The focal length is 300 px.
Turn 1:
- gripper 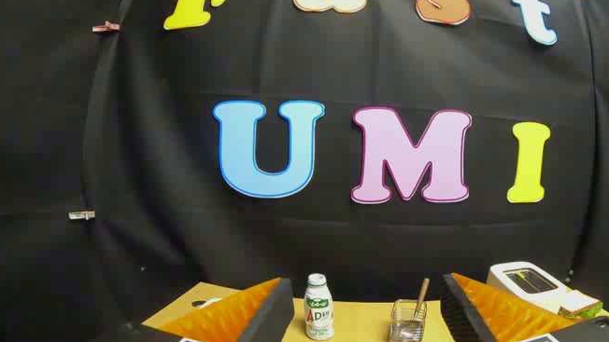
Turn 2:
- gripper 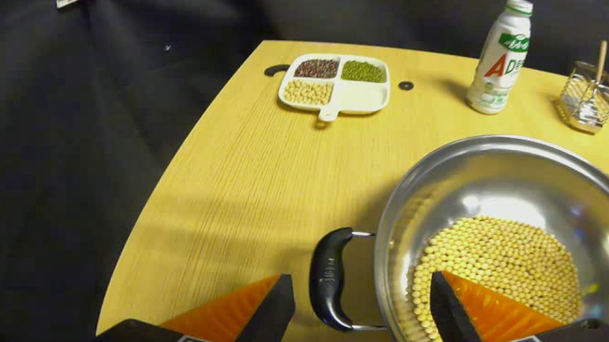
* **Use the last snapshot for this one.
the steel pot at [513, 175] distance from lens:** 241 millimeters.
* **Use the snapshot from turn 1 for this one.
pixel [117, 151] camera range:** 901 millimeters.
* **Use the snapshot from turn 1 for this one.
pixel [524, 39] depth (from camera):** 691 millimeters.
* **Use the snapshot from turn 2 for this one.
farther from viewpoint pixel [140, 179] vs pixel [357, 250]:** Pixel [140, 179].
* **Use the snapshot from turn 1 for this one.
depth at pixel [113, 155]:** 896 millimeters.
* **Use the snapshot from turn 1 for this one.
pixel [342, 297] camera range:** 864 millimeters.
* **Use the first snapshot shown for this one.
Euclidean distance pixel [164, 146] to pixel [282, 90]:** 428 millimeters.
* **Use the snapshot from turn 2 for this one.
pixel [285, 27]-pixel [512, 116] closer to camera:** Pixel [512, 116].
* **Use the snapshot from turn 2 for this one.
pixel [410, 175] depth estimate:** 210 millimeters.
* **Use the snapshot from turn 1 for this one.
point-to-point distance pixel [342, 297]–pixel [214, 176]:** 576 millimeters.
